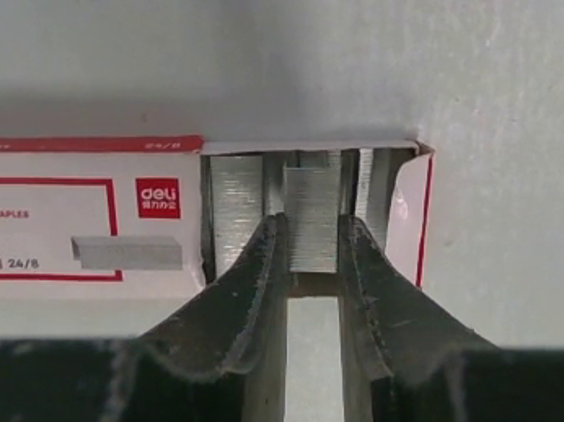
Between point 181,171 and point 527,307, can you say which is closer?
point 181,171

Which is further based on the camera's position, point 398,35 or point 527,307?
point 527,307

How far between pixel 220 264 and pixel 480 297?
2.72 inches

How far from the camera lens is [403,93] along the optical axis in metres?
0.15

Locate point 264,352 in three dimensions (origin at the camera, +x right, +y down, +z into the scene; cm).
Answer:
(-0.2, 1.7, 7.9)

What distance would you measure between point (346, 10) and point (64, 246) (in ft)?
0.28

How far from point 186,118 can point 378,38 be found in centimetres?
4.9

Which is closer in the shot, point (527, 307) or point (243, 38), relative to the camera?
point (243, 38)

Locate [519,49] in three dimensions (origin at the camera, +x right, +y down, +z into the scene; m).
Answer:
(0.055, -0.037, 0.141)

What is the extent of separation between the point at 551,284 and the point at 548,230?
0.02 metres

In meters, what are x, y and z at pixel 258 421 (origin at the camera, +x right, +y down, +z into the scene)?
(-0.003, 0.023, 0.073)

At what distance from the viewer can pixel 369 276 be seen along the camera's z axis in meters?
0.10

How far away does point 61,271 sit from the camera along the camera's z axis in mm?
157

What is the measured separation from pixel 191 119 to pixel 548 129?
85mm

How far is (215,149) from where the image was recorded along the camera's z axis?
5.86 inches

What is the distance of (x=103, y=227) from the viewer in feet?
0.49

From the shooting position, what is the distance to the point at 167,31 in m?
0.14

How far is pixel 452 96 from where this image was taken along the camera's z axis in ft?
0.48

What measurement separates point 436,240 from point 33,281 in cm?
10.0

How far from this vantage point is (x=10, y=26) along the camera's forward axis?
145 mm

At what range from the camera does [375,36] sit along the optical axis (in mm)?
142
